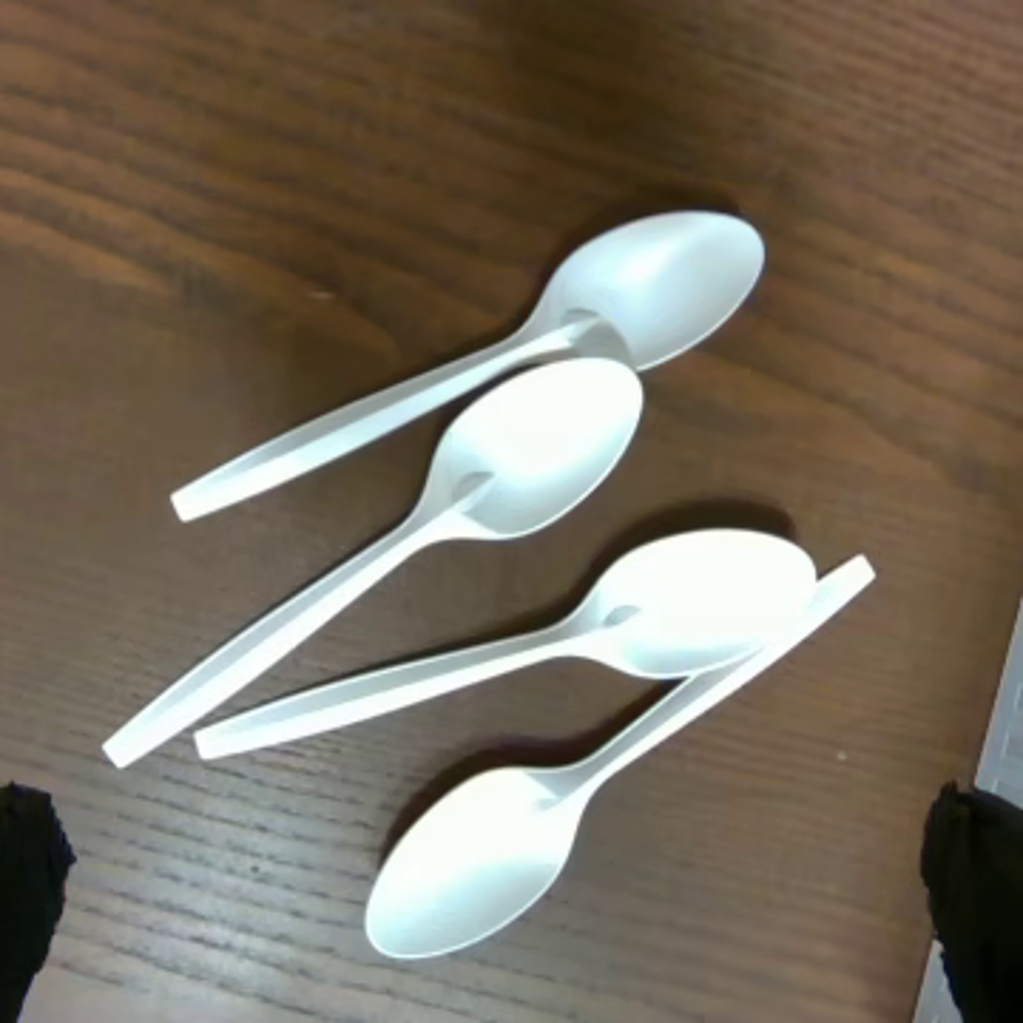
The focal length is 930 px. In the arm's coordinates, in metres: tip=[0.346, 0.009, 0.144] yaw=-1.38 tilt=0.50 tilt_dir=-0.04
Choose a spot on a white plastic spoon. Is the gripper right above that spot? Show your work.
White plastic spoon: pixel (473, 865)
Spot straight below the gripper: (406, 655)
Offset right in the image ~ 0.017 m
Offset up in the image ~ -0.054 m
Image right, in the arm's axes = (cos(yaw), sin(yaw)) = (cos(-1.38), sin(-1.38)) = (0.190, -0.982)
Image up, in the arm's axes = (-sin(yaw), cos(yaw)) = (0.982, 0.190)
Move = offset right * image right + offset up * image up = 0.017 * (0.190, -0.982) + (-0.054) * (0.982, 0.190) = (-0.050, -0.027) m
Goal = tip + move = (0.346, 0.009) + (-0.050, -0.027) = (0.296, -0.018) m
Distance to move = sqrt((-0.050)**2 + (-0.027)**2) = 0.057 m
Lined up (within 0.02 m)? 0.057 >= 0.02, so no
